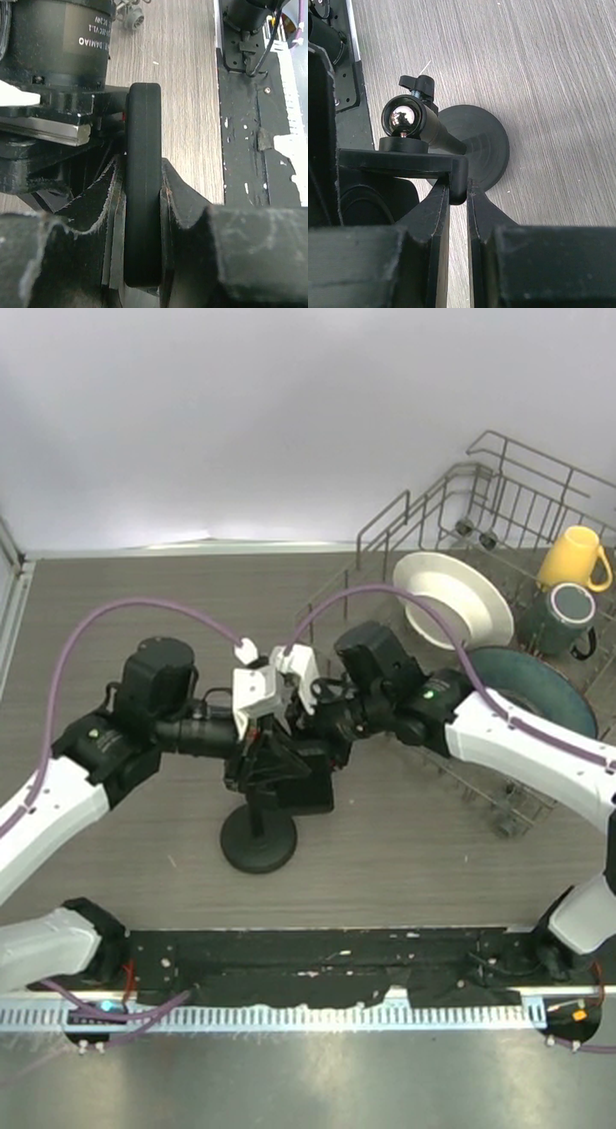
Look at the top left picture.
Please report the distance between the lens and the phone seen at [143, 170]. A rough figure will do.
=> ~10 cm
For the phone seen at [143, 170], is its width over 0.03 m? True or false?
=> false
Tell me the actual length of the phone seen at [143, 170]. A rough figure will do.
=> ~7 cm
